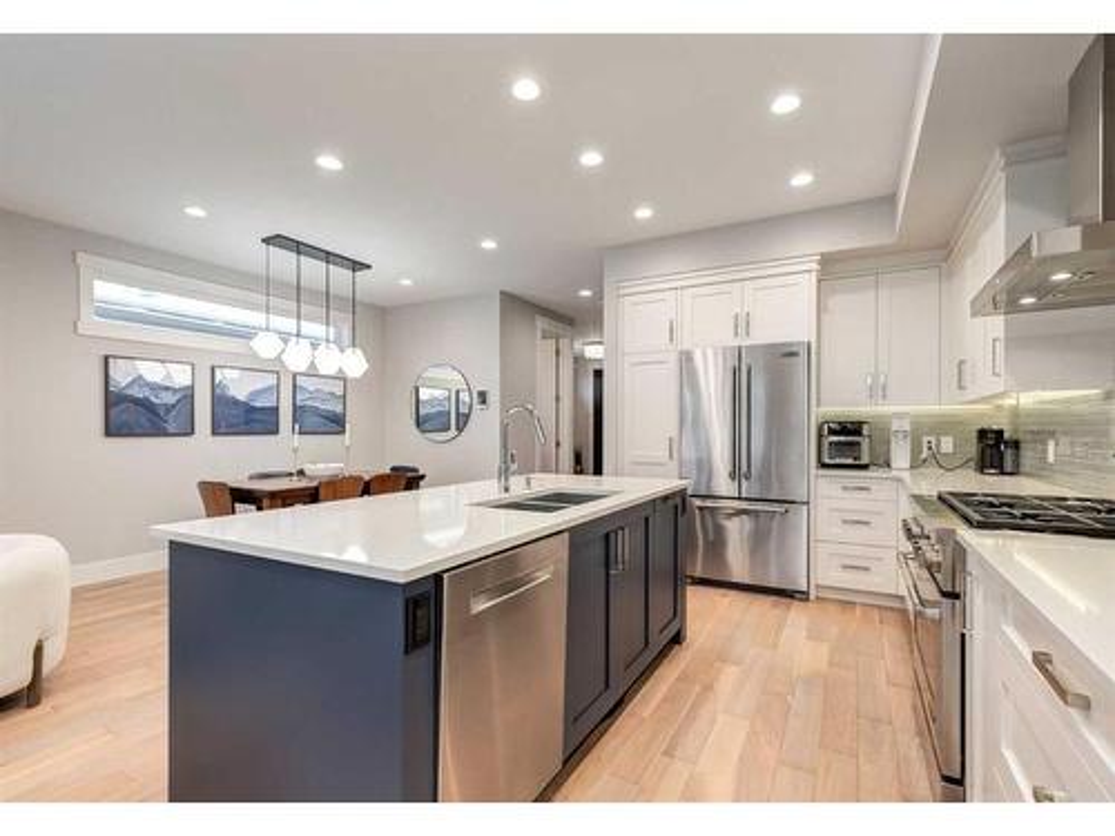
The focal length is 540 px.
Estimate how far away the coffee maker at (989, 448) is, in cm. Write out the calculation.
Endpoints: (991, 426), (988, 474)
True size ~ 28.5 cm
Size in the image = sqrt((991 - 988)**2 + (474 - 426)**2) = 48 px
Distance = focal length * true size / size in the image = 540 * 28.5 / 48 = 320.6 cm
